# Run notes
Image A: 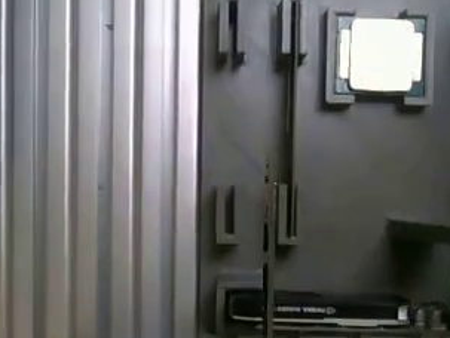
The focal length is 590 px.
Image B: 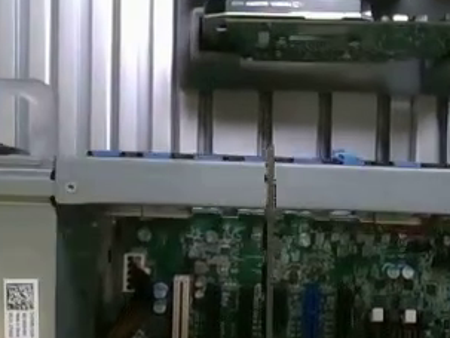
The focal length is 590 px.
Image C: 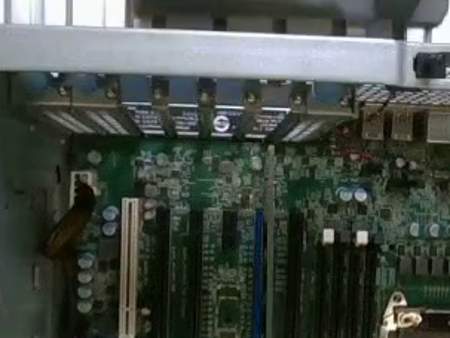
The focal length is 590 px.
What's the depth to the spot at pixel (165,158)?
14.4 inches
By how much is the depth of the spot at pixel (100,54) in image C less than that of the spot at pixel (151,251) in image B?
5.7 inches
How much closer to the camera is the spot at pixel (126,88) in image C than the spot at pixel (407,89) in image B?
6.2 inches
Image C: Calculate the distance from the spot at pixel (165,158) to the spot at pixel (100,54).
6.1 inches
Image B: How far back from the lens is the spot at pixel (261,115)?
15.4 inches
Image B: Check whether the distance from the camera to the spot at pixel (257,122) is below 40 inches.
Yep
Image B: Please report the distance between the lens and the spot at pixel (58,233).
8.6 inches
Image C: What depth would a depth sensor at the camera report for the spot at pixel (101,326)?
13.9 inches
